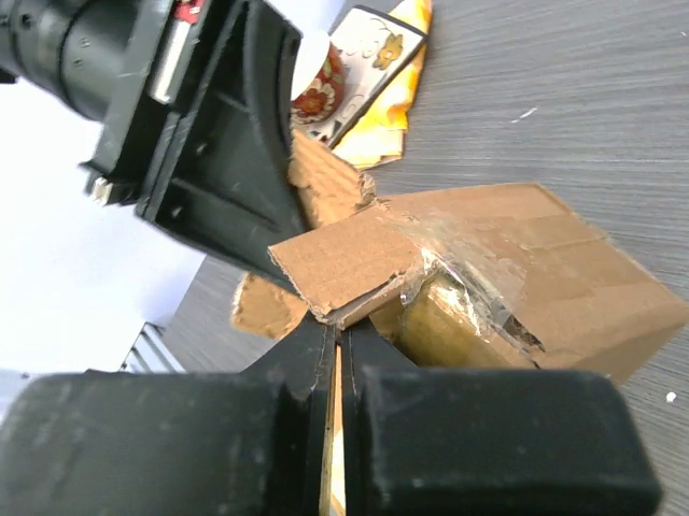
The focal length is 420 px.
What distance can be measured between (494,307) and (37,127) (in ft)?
2.13

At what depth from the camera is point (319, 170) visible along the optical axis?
17.5cm

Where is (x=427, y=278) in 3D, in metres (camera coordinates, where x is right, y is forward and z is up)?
(0.021, 0.107, -0.005)

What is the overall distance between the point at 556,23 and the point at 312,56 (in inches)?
10.12

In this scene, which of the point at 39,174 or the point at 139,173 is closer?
the point at 139,173

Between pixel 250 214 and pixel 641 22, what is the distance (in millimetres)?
342

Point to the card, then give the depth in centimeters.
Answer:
(371, 59), 52.6 centimeters

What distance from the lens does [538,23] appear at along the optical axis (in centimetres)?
39.0

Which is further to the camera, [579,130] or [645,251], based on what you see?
[579,130]

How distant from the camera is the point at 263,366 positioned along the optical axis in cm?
8.4

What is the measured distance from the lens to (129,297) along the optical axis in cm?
66.5

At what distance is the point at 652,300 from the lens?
0.13 metres

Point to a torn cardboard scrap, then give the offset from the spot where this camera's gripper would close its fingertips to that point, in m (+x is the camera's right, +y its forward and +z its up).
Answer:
(262, 306), offset (-0.038, 0.055, -0.006)

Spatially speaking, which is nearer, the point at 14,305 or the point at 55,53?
the point at 55,53

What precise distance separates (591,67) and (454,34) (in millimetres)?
184

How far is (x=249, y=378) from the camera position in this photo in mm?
34

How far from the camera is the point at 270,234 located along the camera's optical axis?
182 mm

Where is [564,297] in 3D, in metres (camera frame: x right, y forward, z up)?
(0.057, 0.110, -0.010)

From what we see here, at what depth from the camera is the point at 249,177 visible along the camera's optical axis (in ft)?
0.58
